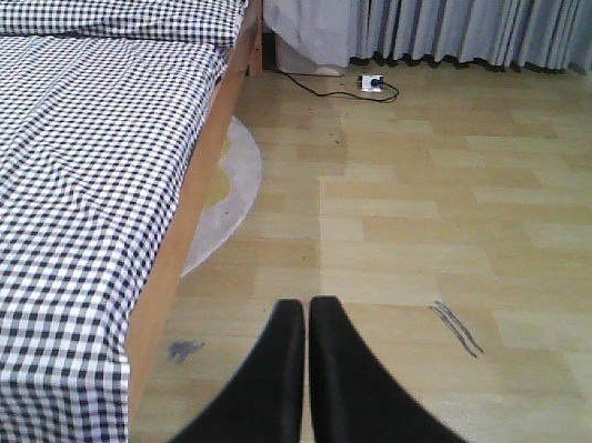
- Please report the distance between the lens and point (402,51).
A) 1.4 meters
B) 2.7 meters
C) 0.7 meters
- B)
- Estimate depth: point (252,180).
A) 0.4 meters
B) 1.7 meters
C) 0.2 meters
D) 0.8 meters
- B)
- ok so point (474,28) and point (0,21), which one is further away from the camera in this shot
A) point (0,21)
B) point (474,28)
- B)
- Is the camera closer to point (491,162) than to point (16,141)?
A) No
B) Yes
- A)
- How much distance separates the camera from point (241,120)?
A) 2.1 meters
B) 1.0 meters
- A)
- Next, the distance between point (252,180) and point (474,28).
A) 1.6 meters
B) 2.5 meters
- A)
